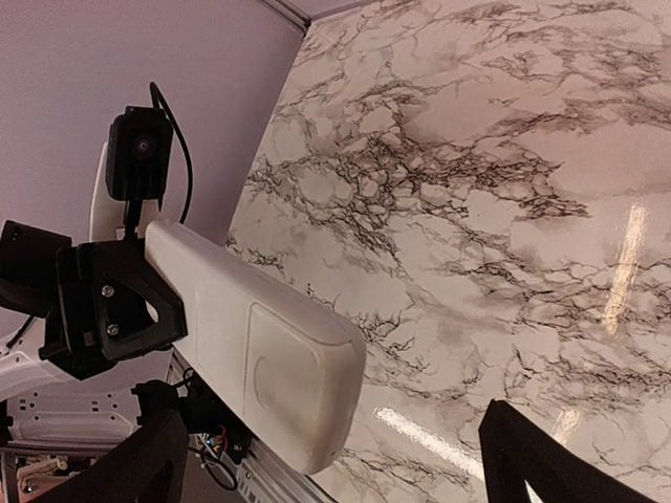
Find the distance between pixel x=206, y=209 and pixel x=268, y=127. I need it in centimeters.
Around 19.9 centimeters, point to point.
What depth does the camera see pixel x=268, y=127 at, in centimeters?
Looks like 63.5 centimeters.
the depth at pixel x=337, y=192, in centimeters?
It's 47.3 centimeters away.
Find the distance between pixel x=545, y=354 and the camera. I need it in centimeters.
It's 25.8 centimeters away.
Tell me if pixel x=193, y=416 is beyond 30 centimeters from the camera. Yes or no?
Yes
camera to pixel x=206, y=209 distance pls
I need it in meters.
That's 0.676 meters.
